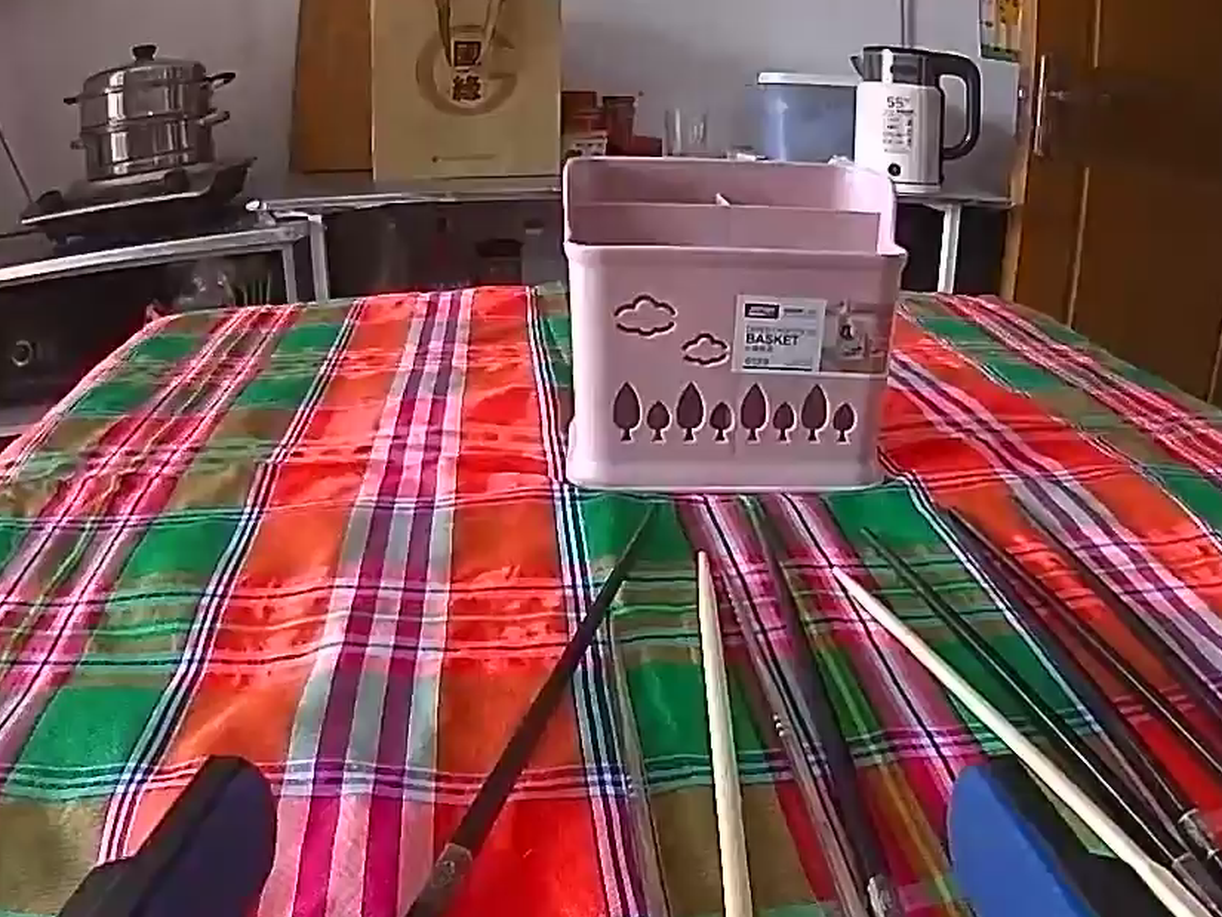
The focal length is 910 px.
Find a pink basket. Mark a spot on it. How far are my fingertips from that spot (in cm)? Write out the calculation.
Where the fingertips would meet: pixel (615, 748), depth ≈ 13.1 cm
Pink basket: pixel (729, 292), depth ≈ 36.9 cm
Forward = object depth - fingertip depth = 36.9 - 13.1 = 23.8 cm
Right of the fingertips ≈ 4.7 cm
Down from the fingertips ≈ -12.6 cm
Distance = √(forward² + right² + down²) = √(23.8² + 4.7² + (-12.6)²) = 27.3 cm
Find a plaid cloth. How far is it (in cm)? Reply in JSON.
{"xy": [294, 539], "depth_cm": 35.4}
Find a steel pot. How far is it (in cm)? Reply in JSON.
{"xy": [153, 113], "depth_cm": 122.2}
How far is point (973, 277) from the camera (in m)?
1.450
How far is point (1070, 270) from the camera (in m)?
1.451
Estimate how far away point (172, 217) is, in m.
1.188
